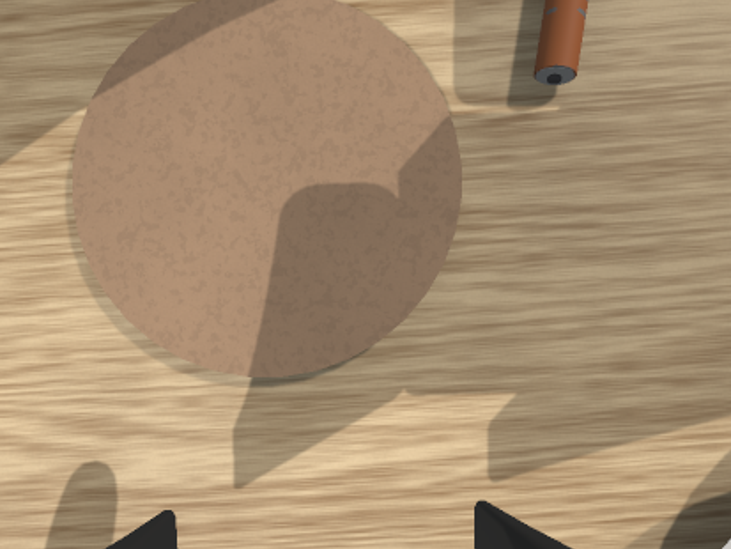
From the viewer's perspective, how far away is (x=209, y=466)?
149 mm

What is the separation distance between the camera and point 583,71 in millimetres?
169

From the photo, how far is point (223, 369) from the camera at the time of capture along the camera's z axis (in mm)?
148

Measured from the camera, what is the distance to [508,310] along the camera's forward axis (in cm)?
16.0

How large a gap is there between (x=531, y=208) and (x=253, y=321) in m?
0.080

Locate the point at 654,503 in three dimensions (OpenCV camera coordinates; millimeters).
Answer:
(75, 61, 156)

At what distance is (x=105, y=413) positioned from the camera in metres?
0.149

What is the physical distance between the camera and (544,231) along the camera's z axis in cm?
16.3

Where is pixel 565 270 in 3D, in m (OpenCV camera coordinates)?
(0.052, -0.001, 0.162)

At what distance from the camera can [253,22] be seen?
160mm

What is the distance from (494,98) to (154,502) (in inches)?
5.57

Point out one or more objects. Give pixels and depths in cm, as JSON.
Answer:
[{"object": "coaster", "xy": [266, 183], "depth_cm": 15.5}]

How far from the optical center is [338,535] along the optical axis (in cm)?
14.9
